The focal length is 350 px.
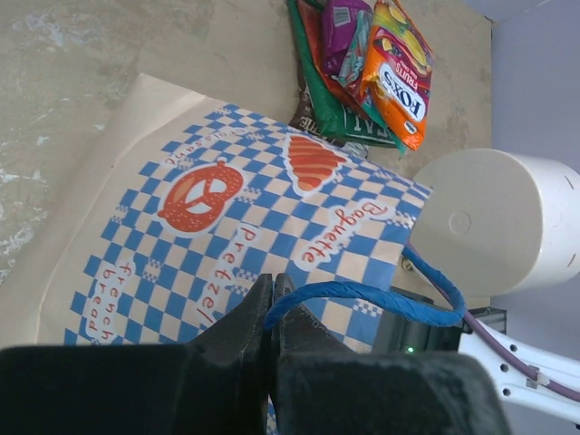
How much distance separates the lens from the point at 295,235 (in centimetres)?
19.5

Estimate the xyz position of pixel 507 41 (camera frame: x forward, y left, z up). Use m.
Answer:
(0.882, -0.541, 0.454)

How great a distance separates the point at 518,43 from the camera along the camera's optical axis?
2.825ft

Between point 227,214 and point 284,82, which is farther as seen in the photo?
point 284,82

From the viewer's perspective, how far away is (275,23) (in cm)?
52.3

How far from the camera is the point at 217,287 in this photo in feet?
0.61

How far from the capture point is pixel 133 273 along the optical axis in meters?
0.19

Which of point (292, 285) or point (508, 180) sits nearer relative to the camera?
point (292, 285)

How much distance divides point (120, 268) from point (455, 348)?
25.3cm

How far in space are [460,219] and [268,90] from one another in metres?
0.35

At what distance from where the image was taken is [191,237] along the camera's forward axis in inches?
7.79

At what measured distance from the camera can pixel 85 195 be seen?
0.725 feet

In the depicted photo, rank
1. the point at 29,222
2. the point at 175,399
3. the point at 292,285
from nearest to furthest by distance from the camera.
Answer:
the point at 175,399 → the point at 292,285 → the point at 29,222

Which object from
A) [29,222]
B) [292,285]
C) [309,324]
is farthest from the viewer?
[29,222]

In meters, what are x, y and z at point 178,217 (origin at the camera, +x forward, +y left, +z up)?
(0.204, 0.067, 0.002)

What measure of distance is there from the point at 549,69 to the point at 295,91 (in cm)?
65.8

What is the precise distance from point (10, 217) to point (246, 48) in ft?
1.16

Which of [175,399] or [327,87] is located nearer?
[175,399]

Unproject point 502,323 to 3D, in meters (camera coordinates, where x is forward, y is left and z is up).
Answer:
(0.846, -0.504, -0.248)

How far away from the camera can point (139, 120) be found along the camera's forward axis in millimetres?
238

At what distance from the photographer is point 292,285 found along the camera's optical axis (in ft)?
0.42

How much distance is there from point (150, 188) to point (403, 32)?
37.9 cm

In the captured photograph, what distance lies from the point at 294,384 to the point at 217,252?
0.542 ft
